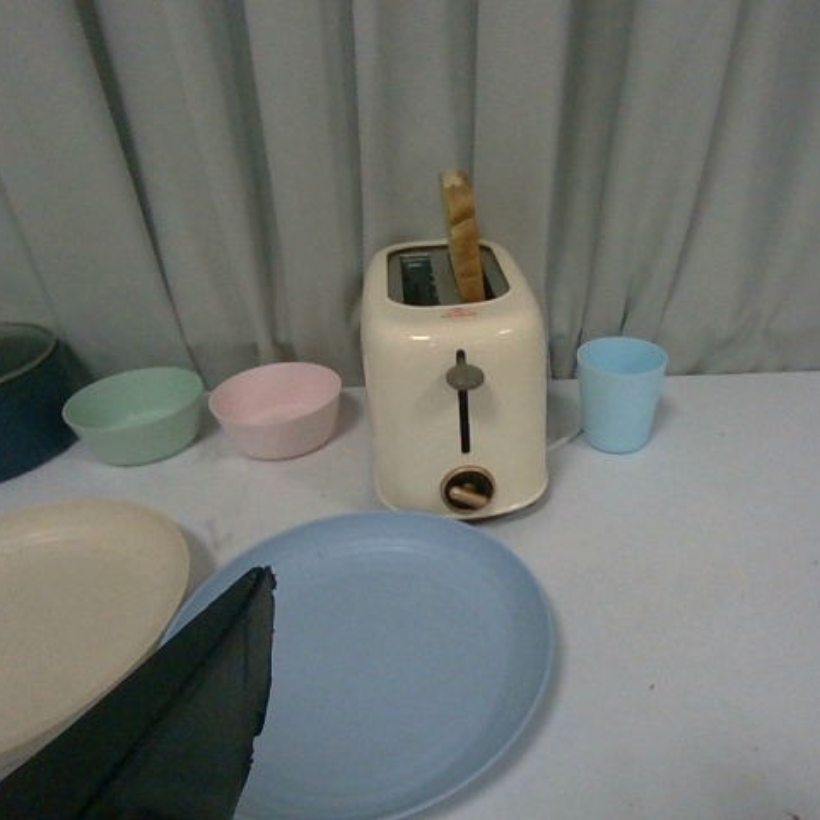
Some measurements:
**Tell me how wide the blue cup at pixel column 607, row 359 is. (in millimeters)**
Probably around 67 mm.

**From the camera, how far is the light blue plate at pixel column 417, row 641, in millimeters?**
418 mm from the camera.

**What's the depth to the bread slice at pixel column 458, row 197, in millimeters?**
Approximately 477 mm.

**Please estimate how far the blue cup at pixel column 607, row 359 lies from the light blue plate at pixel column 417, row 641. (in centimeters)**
It comes to 31 cm.

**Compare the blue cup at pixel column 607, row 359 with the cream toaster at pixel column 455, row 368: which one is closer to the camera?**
The cream toaster, it seems.

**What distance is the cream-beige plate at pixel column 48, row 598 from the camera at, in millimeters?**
It's about 456 mm away.

